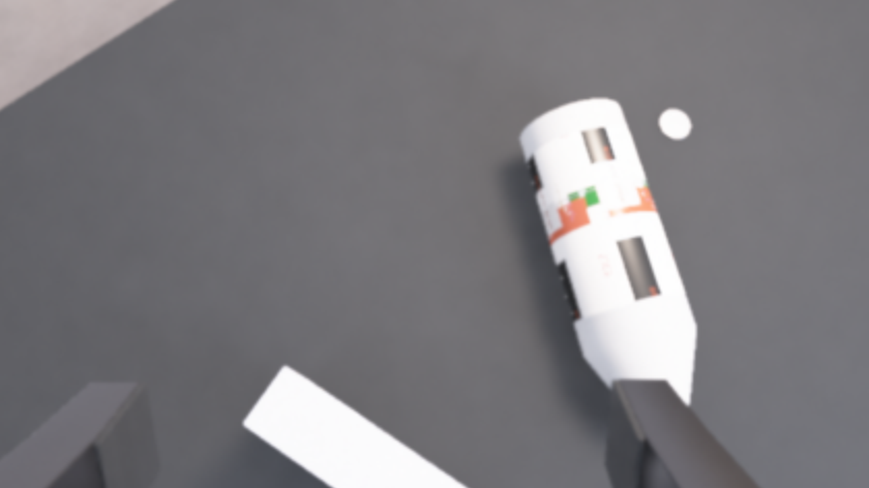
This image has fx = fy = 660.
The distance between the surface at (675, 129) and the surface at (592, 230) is 4.7 inches.
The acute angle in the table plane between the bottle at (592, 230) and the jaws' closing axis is 77°.
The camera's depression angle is 74°.
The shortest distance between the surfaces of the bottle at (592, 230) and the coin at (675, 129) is 1.7 inches.
